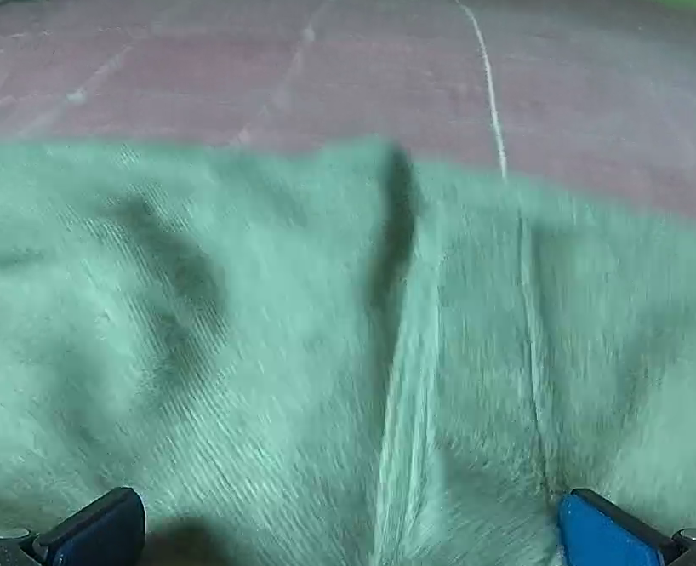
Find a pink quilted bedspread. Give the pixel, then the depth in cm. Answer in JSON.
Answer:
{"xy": [607, 79], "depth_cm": 52.7}

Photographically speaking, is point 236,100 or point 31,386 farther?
point 236,100

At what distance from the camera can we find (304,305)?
211 mm

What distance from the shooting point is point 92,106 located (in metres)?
0.406

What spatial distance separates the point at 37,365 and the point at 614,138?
386 mm

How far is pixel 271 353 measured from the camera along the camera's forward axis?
19.3 cm

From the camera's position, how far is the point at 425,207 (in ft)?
0.875

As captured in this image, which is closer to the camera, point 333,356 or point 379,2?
point 333,356

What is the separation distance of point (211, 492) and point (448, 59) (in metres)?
0.455

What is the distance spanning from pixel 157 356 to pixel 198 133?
220 mm

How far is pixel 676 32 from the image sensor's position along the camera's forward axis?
80.5cm

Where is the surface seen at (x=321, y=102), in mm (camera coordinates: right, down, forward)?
(-18, -122, 416)

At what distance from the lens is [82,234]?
229 mm

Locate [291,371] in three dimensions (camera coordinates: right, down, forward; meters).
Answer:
(-0.017, 0.026, 0.187)

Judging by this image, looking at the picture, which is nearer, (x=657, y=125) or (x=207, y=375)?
(x=207, y=375)

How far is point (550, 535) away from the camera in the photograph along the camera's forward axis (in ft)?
0.455

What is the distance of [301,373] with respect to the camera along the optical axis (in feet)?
0.611

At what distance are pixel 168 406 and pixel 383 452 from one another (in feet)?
0.203
